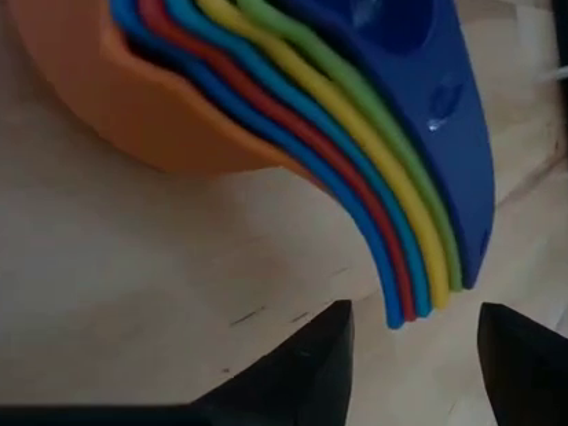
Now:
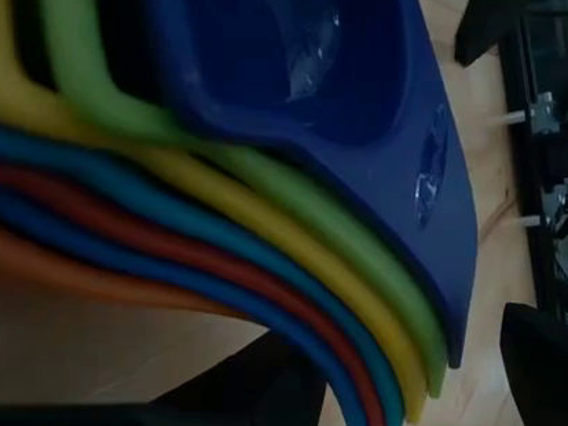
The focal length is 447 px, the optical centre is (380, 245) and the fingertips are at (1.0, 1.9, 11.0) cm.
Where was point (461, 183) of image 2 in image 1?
[474, 113]
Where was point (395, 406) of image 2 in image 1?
[423, 289]
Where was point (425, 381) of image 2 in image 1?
[447, 275]
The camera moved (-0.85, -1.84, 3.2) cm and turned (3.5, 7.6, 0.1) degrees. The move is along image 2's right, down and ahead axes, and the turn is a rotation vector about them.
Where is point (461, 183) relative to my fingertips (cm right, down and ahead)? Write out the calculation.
Same point in image 1: (474, 113)
Lens distortion: small
Corrected for the turn = (474, 113) rotated by (-3.5, -7.6, -0.1) degrees = (412, 144)
Disparity in x = 412 - 461 = -49 px
Pixels from centre = 412 - 380 = 32 px
Depth = (focal length × move right - pixels from centre × move ahead) / disparity = (447 × (-0.85) - 32 × 3.2) / (-49) = (-379.95 - 102.4) / (-49) = -482.35 / (-49) = 9.8 cm
Right of the camera = (x - centre x) × depth / focal length = (461 - 380) × 9.8 / 447 = 1.8 cm
Down from the camera = (y - centre y) × depth / focal length = (183 - 245) × 9.8 / 447 = -1.4 cm
From the fingertips = (right, down, depth) - fingertips = (1.8, -1.4, 9.8) - (1.0, 1.9, 11.0) = (0.8, -3.3, -1.2) cm
Between the fingers? no
